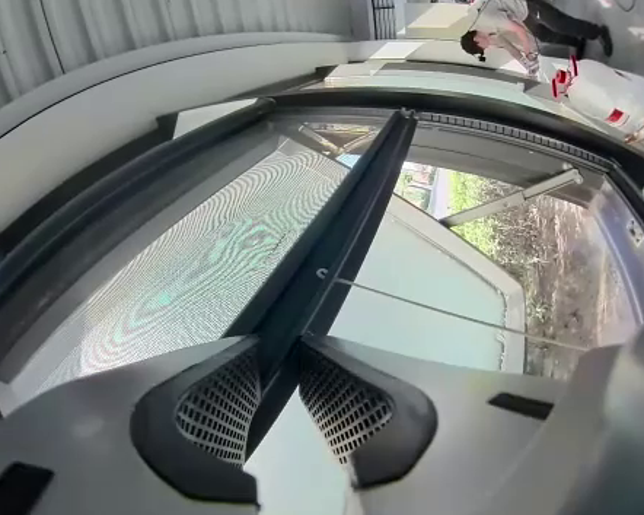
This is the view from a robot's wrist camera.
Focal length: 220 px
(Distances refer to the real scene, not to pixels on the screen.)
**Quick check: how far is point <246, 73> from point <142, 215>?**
about 55.3 inches

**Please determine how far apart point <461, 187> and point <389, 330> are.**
about 13.5 inches

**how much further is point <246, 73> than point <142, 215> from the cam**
about 31.7 inches

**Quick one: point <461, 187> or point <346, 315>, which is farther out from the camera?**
point <461, 187>

